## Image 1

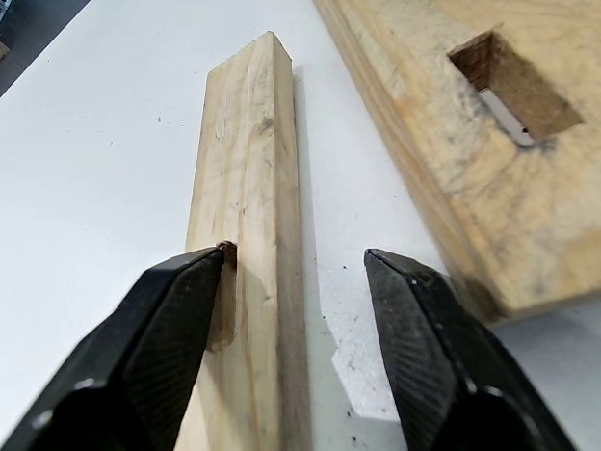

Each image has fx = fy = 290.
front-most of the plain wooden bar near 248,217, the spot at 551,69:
spot at 551,69
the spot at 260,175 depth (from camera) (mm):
110
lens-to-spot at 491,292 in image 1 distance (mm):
61
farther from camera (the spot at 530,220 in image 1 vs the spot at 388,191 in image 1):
spot at 388,191 in image 1
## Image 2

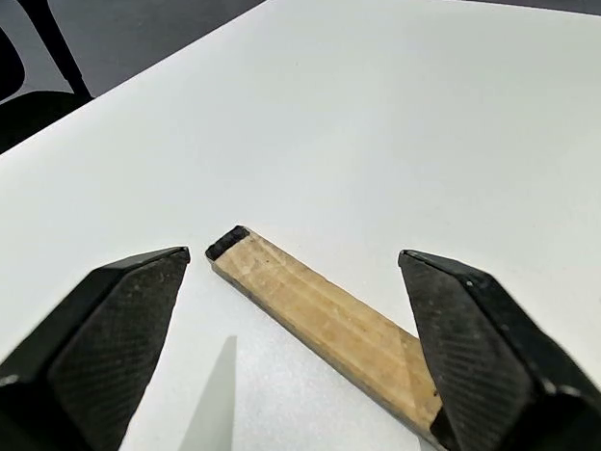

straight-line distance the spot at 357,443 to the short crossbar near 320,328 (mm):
42
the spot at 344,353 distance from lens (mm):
114
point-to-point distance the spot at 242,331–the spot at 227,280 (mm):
29
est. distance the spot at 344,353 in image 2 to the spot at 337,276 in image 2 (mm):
39
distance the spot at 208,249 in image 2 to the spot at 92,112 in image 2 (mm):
209
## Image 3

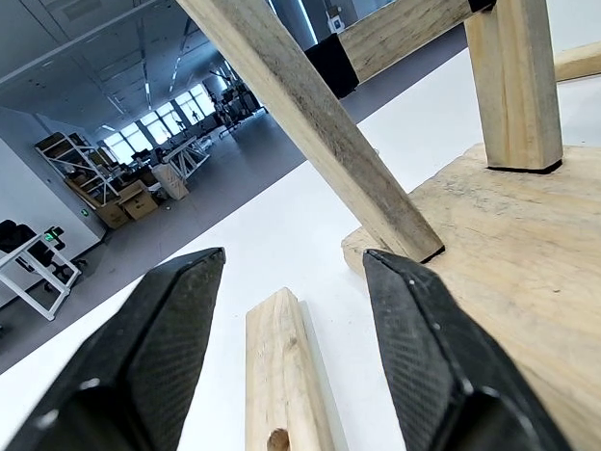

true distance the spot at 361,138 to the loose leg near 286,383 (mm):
126
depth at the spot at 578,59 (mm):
282
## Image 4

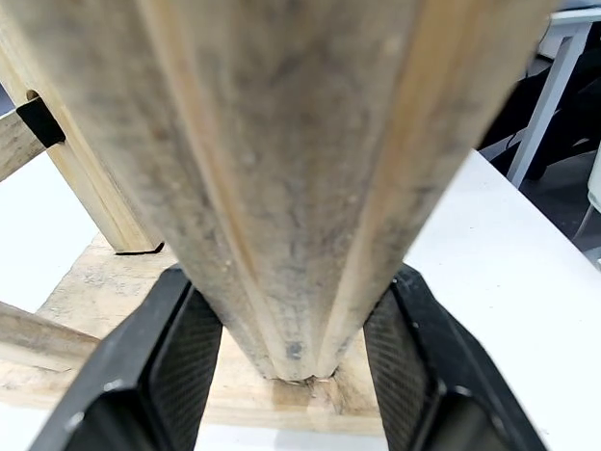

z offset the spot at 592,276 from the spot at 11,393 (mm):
46
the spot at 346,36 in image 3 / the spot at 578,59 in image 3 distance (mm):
294
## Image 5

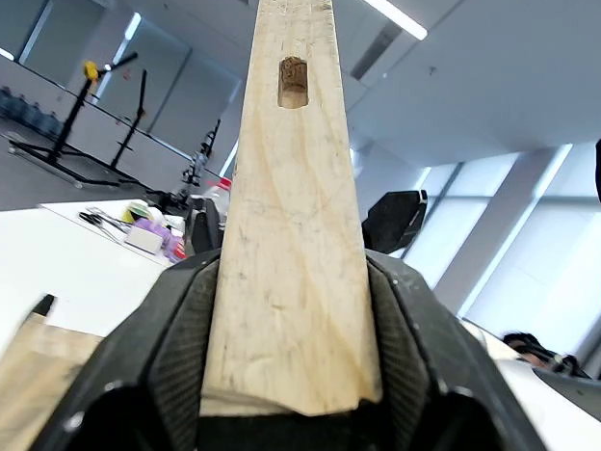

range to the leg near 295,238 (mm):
82
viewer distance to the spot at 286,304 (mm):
72
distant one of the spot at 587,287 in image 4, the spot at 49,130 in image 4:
spot at 587,287 in image 4
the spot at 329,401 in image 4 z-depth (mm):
135
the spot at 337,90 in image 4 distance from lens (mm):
34
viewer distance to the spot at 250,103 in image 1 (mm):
131
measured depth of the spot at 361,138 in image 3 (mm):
138
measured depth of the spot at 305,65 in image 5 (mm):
120
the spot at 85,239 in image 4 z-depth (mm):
268
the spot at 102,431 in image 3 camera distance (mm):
49
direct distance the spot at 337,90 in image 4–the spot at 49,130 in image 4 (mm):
195
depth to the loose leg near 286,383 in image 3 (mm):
145
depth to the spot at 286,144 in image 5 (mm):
100
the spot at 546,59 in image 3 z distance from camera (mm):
150
